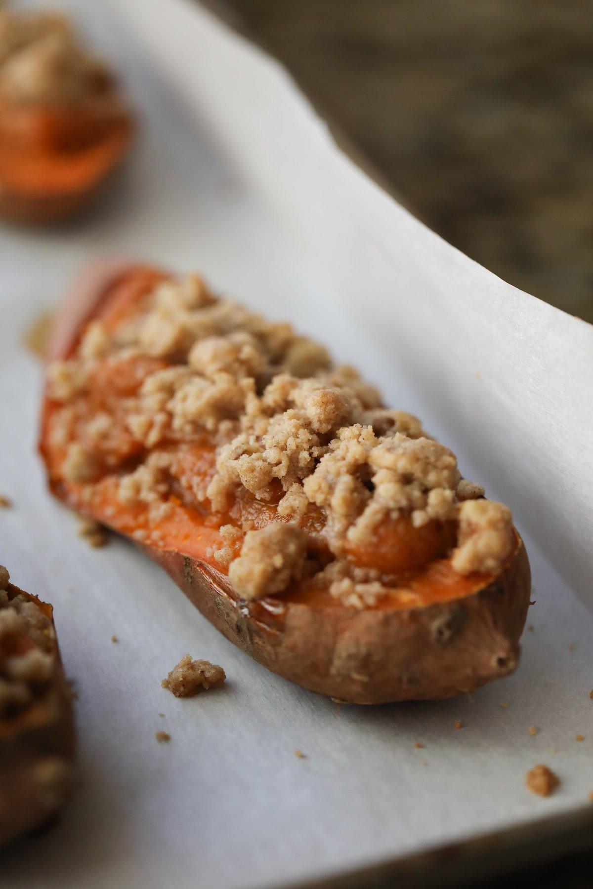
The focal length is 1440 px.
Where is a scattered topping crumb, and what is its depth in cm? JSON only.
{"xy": [193, 677], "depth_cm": 26.9}
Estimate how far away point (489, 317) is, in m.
0.292
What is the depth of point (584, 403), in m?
0.266
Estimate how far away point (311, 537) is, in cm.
26.1
